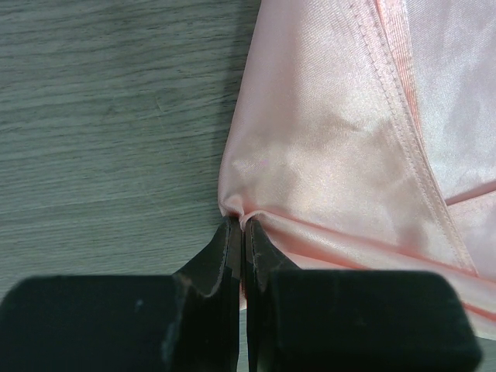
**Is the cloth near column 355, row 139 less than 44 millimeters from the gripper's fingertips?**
No

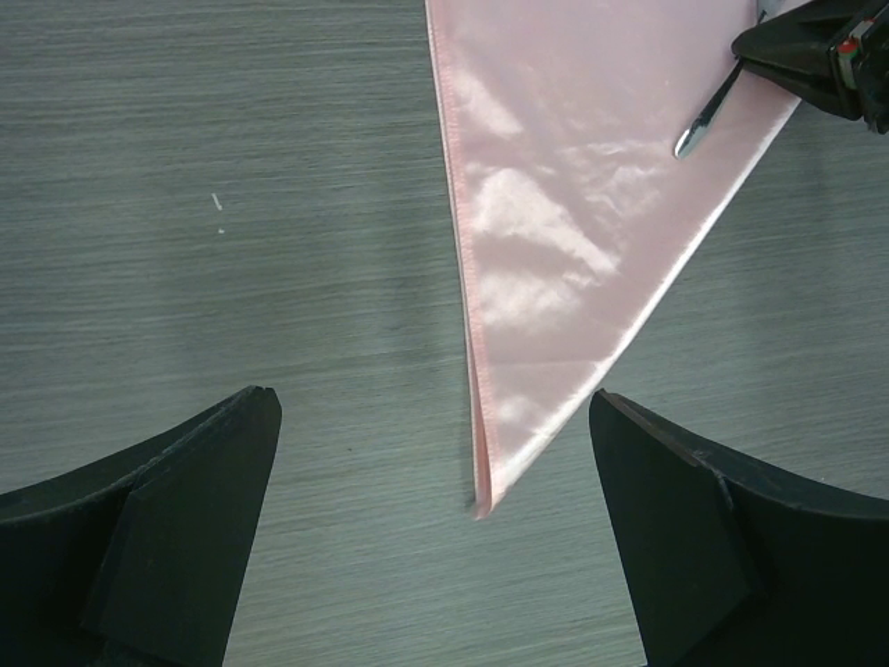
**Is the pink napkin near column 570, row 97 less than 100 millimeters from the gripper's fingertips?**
No

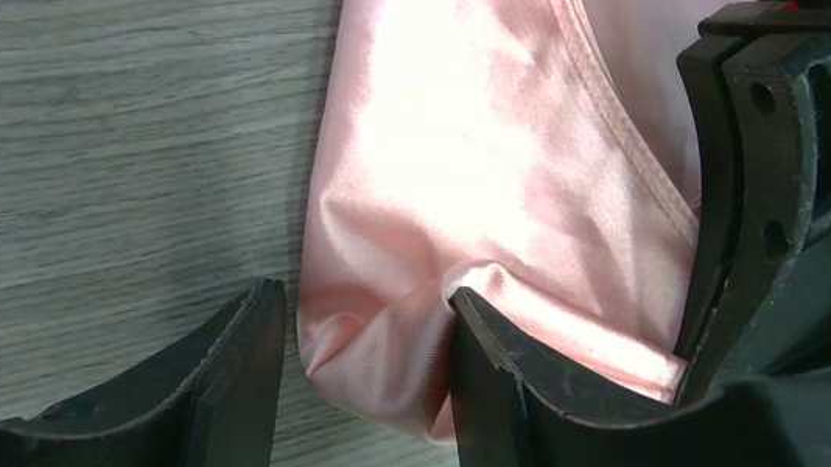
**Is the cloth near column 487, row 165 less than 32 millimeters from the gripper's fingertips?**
No

